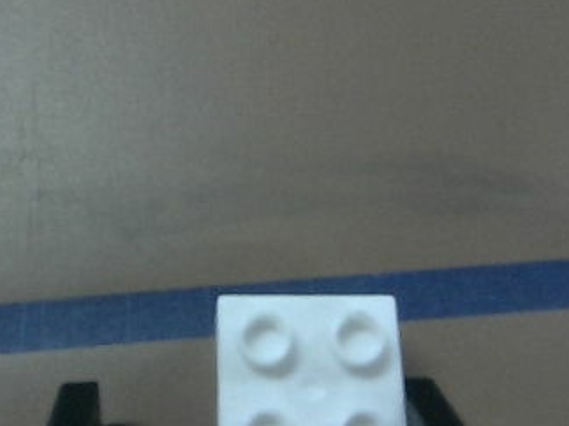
Find the distance between point (568, 76) and the camera. Use m.
Answer: 0.195
Length of the straight line joining point (275, 148) and point (182, 226)? Use m.
Answer: 0.027
Between point (64, 66) and point (432, 51), what's the distance? Use m.
Answer: 0.086
Length of the straight line joining point (321, 44) and point (568, 76)? Use m.
Answer: 0.056
Find the distance between point (182, 226) and the camera. Use m.
Answer: 0.174
